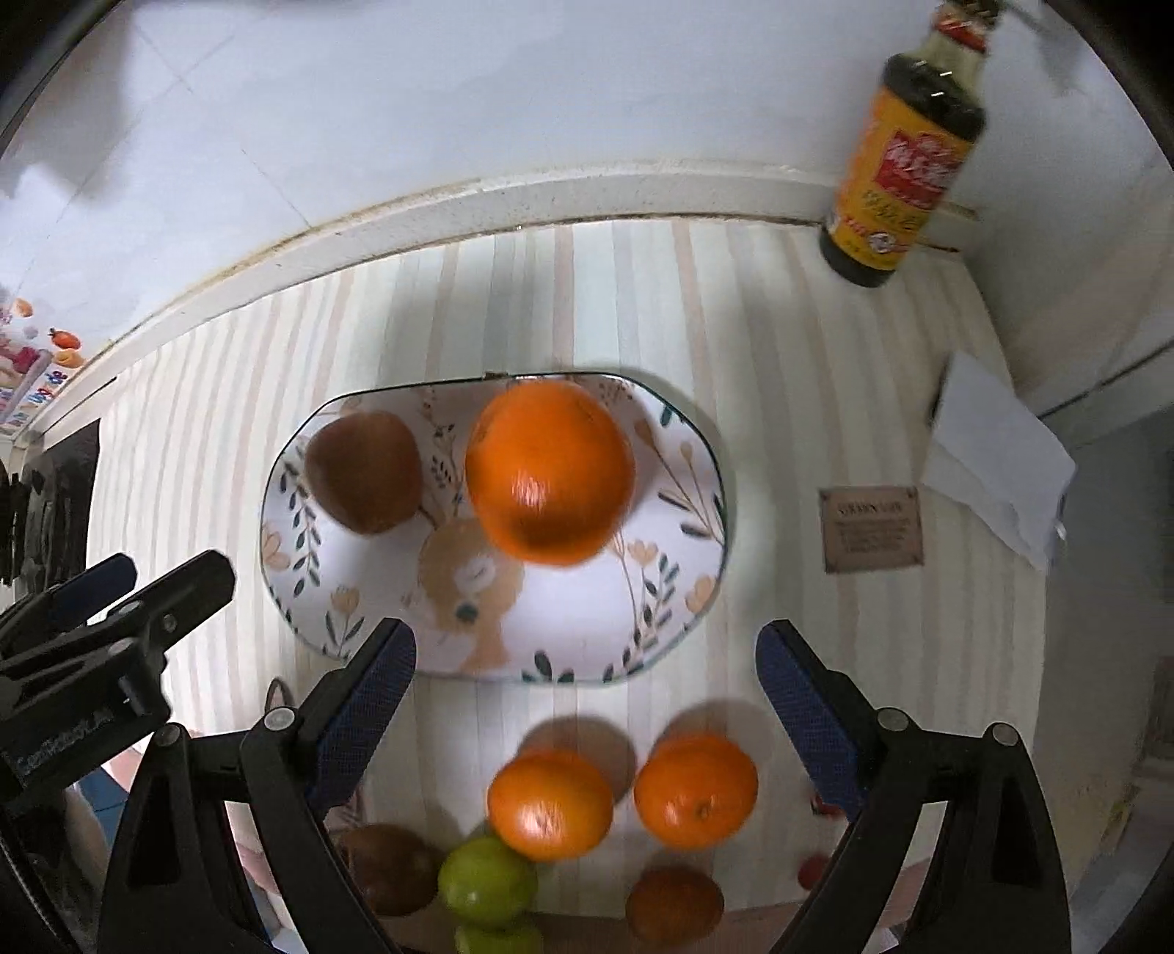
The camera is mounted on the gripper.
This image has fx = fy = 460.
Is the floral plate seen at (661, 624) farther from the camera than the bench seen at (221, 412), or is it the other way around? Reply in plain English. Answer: The bench.
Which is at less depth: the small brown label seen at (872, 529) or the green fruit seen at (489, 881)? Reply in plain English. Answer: It looks like the green fruit is nearer.
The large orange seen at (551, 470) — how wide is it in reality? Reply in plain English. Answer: The large orange seen at (551, 470): about 7.1 cm.
